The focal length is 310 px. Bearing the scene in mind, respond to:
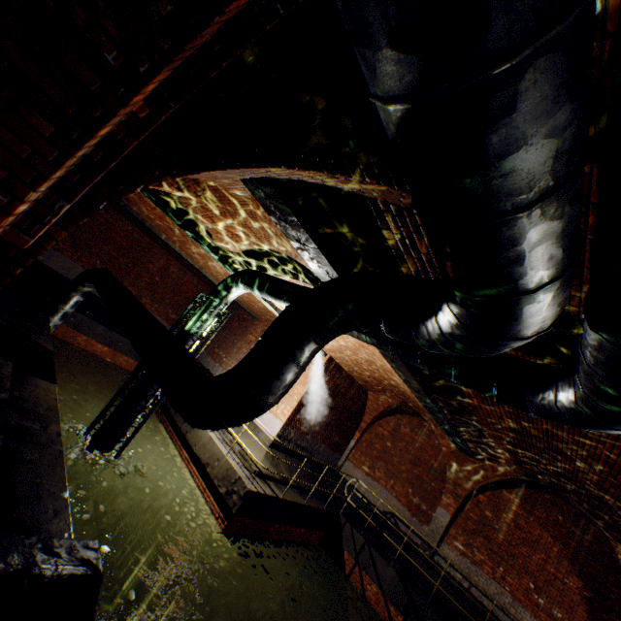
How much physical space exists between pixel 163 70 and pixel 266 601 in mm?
13312

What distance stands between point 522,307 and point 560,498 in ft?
41.8

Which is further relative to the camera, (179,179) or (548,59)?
(179,179)

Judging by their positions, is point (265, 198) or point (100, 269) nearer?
point (265, 198)

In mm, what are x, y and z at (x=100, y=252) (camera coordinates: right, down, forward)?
(-10022, -2754, 14812)

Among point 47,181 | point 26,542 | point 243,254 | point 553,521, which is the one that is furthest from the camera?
point 553,521

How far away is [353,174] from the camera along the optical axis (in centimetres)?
255

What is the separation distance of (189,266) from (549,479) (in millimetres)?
17351

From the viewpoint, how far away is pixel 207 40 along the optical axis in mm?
1524

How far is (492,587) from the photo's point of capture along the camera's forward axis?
9.85 metres

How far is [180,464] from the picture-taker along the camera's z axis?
9867 millimetres

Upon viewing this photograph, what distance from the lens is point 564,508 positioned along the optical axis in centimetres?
998

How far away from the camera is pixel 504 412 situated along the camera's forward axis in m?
6.24

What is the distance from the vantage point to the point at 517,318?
1608 mm

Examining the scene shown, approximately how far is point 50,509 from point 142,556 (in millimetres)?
6971

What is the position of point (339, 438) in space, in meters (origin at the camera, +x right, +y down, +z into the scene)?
(1.30, 5.78, 14.05)

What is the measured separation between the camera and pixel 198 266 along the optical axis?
1304 cm

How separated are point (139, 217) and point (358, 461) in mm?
13591

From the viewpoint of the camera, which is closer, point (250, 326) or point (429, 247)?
point (429, 247)

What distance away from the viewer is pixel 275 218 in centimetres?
388

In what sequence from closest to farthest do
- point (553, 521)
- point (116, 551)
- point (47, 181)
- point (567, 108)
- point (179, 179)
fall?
point (567, 108) → point (47, 181) → point (179, 179) → point (116, 551) → point (553, 521)

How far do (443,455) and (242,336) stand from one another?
413 inches

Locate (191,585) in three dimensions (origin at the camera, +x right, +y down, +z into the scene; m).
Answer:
(-2.91, 6.73, 7.60)
